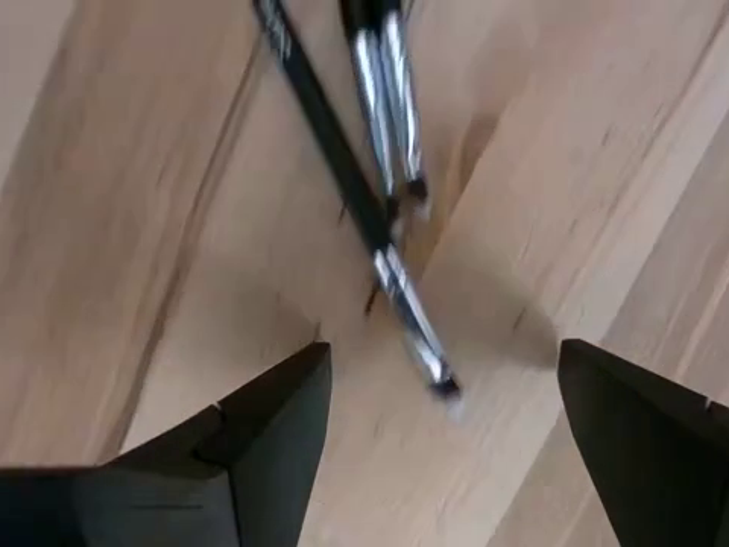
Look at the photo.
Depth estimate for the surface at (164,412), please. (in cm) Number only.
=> 11.5
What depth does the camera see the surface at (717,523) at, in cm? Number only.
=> 5.7
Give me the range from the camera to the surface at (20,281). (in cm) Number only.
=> 11.3
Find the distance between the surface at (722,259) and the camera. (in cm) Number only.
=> 10.6
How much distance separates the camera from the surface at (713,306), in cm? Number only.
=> 10.8
